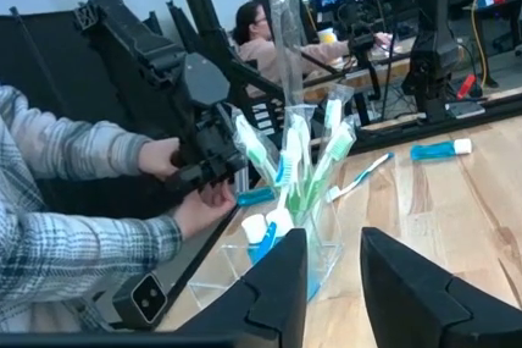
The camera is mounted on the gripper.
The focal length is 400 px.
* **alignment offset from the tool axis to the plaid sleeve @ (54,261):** Left 25 cm, then down 15 cm.
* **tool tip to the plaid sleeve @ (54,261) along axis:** 23 cm.
